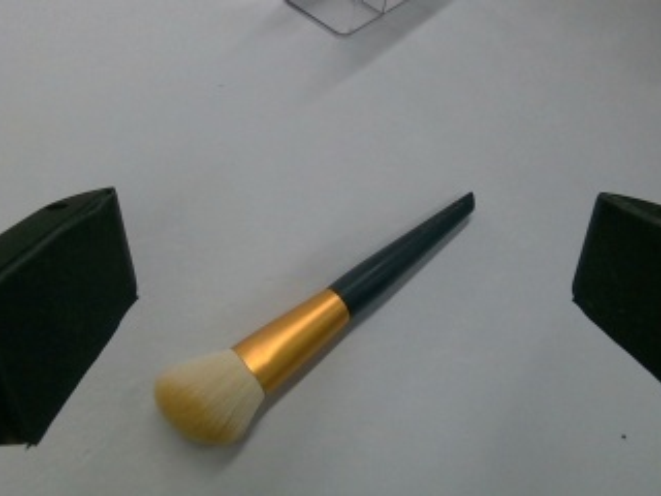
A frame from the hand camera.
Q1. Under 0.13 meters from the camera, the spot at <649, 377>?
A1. nope

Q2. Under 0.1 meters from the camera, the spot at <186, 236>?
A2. nope

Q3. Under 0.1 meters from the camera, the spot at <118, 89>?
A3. nope

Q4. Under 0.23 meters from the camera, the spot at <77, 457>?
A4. yep

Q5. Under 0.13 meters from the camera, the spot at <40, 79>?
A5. nope

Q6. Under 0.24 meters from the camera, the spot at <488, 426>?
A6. yep

